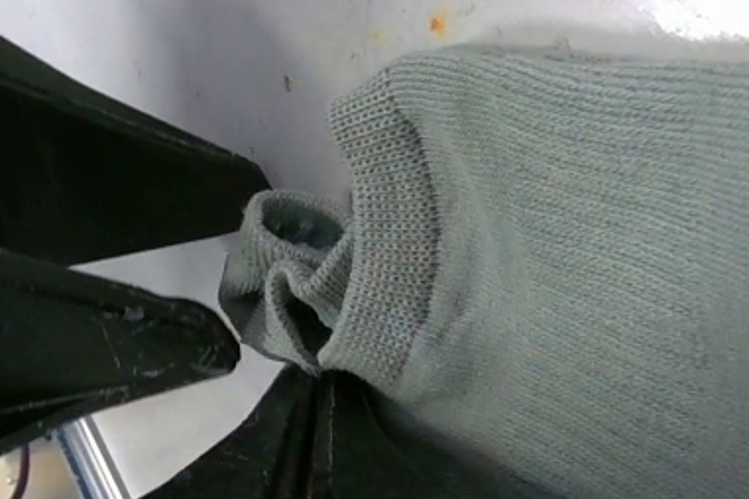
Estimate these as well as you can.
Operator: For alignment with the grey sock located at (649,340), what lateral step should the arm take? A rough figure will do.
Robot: 0.04 meters right
